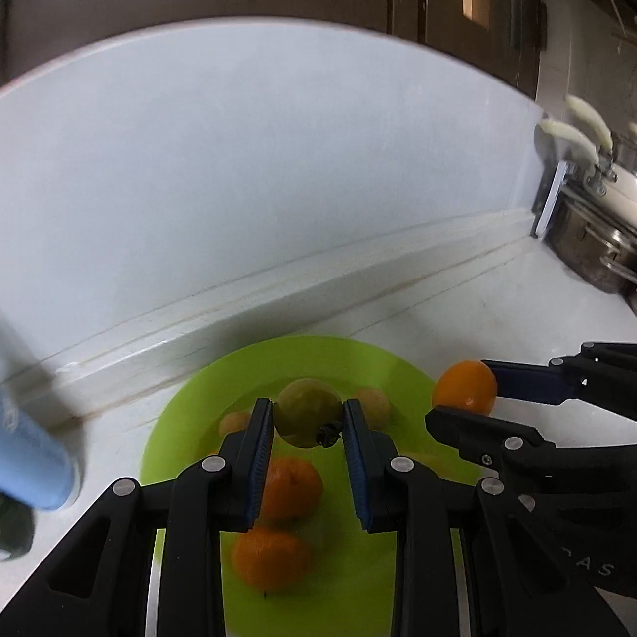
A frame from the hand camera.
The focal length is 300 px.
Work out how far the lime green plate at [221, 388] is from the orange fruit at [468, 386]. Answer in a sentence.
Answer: A string stretched from the lime green plate at [221, 388] to the orange fruit at [468, 386] would measure 6.5 inches.
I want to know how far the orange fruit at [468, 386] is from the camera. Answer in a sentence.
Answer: Relative to the camera, the orange fruit at [468, 386] sits at a depth of 4.9 inches.
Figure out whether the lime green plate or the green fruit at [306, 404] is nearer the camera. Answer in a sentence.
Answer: Between the lime green plate and the green fruit at [306, 404], the nearer to the camera turns out to be the green fruit.
